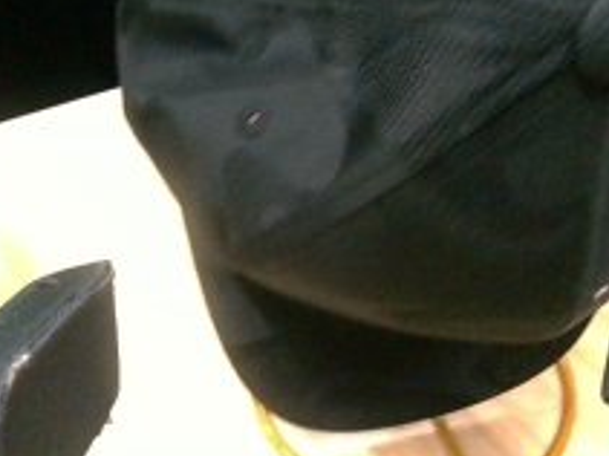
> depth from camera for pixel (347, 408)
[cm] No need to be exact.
27 centimeters.
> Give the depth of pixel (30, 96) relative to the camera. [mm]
950 millimeters.
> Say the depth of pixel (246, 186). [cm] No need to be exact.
16 centimeters.
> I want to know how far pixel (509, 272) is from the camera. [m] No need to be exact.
0.15 meters.
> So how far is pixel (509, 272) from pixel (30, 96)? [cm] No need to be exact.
95 centimeters.
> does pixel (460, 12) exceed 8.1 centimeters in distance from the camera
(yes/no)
Yes.
